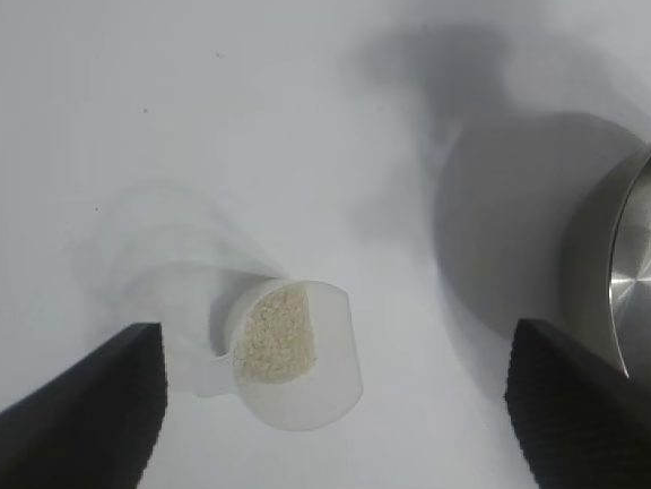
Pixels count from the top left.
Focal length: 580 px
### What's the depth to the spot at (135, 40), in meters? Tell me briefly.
Estimated at 0.332 meters.

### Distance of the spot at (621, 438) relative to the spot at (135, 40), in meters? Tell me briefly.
About 0.325 meters.

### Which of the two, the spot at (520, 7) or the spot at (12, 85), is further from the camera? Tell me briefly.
The more distant is the spot at (520, 7).

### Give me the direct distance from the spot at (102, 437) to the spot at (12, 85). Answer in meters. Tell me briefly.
It's about 0.278 meters.

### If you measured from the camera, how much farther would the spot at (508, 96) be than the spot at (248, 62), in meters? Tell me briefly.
Around 0.054 meters, I think.

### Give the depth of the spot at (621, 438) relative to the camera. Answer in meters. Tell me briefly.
It's roughly 0.080 meters from the lens.

